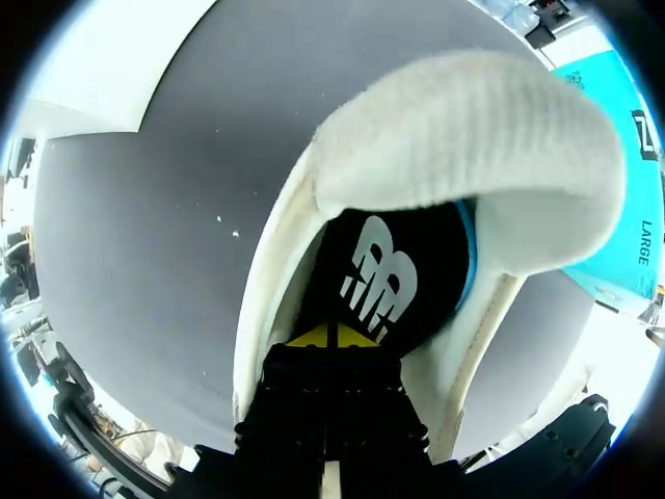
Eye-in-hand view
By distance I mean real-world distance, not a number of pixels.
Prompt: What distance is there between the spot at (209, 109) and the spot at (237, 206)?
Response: About 7.5cm.

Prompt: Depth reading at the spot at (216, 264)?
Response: About 13.0cm.

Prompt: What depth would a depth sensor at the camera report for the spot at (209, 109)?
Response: About 11.2cm.

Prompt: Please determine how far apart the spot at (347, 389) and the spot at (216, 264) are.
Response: About 11.2cm.

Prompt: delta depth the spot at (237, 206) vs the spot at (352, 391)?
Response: About 6.3cm.

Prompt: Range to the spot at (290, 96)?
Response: About 11.6cm.

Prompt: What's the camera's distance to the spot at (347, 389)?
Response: About 6.3cm.

